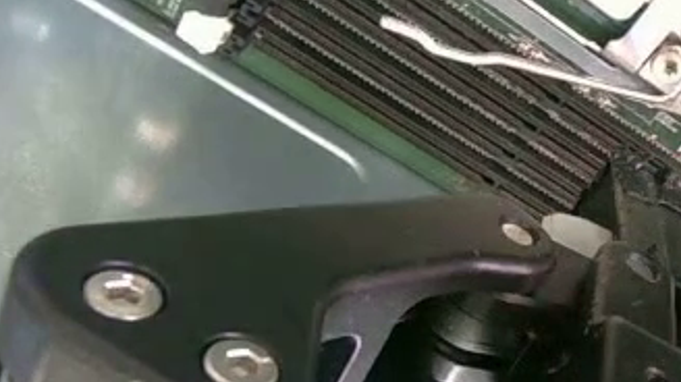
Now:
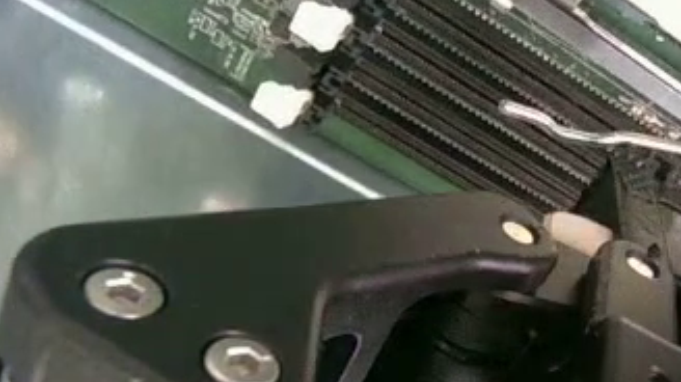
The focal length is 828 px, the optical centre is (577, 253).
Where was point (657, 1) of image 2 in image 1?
out of view
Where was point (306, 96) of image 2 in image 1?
[226, 26]
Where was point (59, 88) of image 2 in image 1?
[4, 12]
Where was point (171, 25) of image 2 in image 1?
out of view
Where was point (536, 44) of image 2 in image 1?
out of view
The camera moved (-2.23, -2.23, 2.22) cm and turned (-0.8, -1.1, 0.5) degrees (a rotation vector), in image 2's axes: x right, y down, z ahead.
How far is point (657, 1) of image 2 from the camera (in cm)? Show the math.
In image 1: out of view, so can't triangulate
Estimated depth ≈ 15.6 cm
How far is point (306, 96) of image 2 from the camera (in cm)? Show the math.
In image 1: (226, 26)
Lens distortion: small
Corrected for the turn = (226, 26) rotated by (0.8, 1.1, -0.5) degrees = (241, 18)
Parallax in y = 18 - 96 = -78 px
Pixels from centre = 18 - 253 = -235 px
Depth = (focal length × move down - pixels from centre × move ahead) / parallax = (828 × (-2.23) - (-235) × 2.22) / (-78) = (-1846.44 - (-521.7)) / (-78) = -1324.74 / (-78) = 17.0 cm
